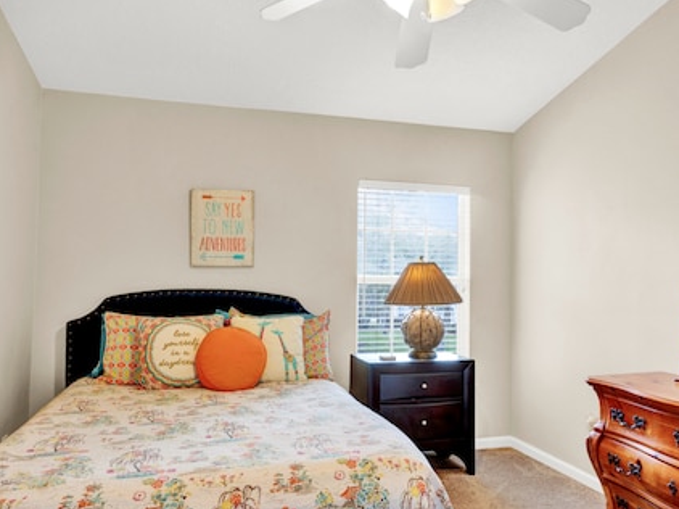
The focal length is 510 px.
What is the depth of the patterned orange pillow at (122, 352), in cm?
282.4
